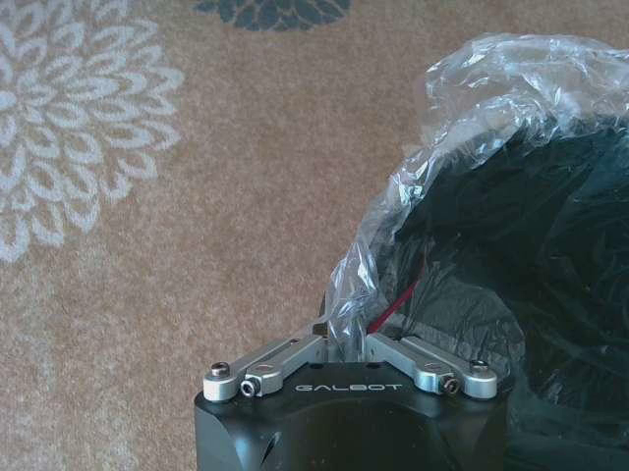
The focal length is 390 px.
1. Tell me the distance from the viewpoint to point (385, 71). [mm]
Its depth is about 595 millimeters.
2. From where this photo was taken, how far away is point (116, 143), in mm?
498 millimeters from the camera.
3. What's the camera's distance to point (259, 164), in mm?
About 517 millimeters.
4. Taking 1000 millimeters as the threshold, is point (88, 81) beyond it from the camera?
No.
5. What's the spatial distance between point (385, 71) and point (116, 143), in mm?
It's about 403 millimeters.
